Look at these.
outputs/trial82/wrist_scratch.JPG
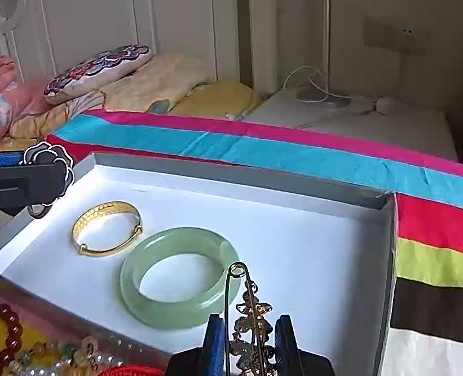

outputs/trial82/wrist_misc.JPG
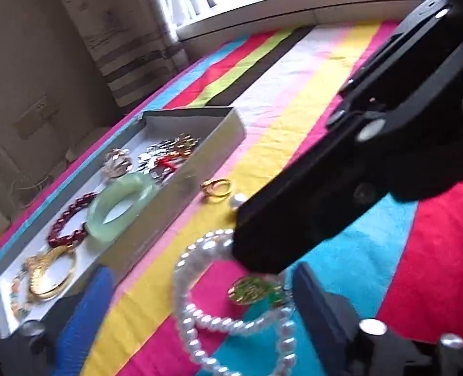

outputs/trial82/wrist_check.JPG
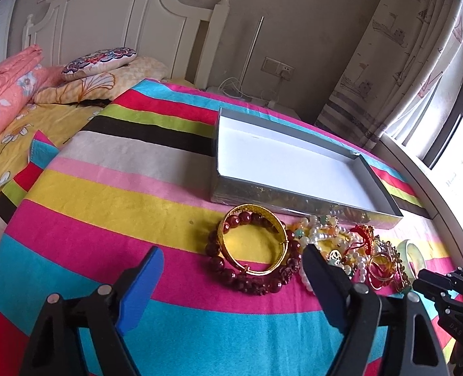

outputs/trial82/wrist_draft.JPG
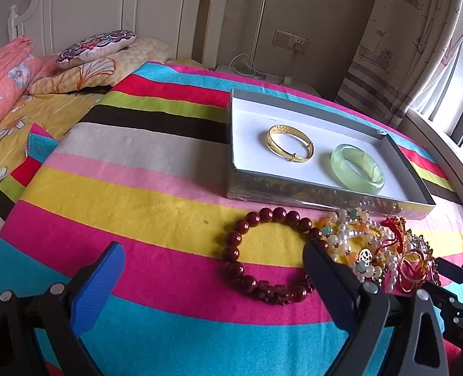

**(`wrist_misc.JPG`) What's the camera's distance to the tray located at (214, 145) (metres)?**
about 0.257 m

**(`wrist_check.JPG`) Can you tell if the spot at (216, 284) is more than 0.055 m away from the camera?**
yes

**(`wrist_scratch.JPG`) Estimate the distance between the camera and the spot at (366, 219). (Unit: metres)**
about 0.256 m

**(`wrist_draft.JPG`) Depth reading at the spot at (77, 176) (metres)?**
about 0.161 m

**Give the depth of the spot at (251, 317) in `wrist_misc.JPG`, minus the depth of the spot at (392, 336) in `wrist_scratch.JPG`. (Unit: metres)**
-0.023 m

